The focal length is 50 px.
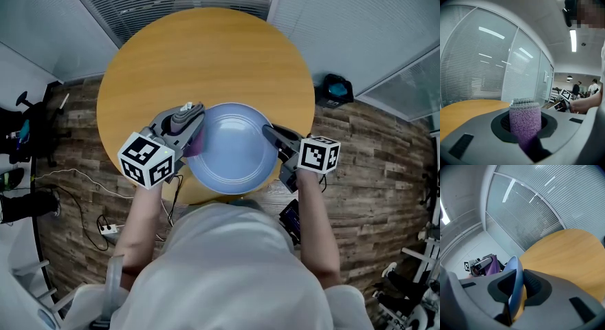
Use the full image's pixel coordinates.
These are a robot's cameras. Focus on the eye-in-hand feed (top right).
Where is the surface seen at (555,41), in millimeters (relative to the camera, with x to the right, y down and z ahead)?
(1831, -2261, 1891)

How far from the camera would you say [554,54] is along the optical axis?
2765 millimetres

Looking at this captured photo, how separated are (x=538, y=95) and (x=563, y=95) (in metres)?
1.651

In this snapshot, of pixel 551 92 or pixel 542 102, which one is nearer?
pixel 542 102

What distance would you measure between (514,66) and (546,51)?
1926 mm

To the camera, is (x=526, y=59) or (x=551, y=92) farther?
(x=551, y=92)

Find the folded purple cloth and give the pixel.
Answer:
(525, 120)

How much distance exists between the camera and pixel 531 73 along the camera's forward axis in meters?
1.312

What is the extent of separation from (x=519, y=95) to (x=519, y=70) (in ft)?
1.841

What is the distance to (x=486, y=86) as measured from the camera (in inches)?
25.34

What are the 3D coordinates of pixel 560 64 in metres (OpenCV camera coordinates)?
(2.542, -1.188, 2.702)

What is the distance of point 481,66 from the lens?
1.822 ft

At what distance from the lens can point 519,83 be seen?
106.5 centimetres

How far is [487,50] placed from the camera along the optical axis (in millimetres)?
560

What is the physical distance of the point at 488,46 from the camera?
1.821 feet

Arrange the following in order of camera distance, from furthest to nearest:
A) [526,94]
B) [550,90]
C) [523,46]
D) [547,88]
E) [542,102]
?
[550,90] → [547,88] → [542,102] → [526,94] → [523,46]

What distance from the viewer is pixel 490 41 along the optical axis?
545mm

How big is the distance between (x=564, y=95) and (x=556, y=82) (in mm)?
5849
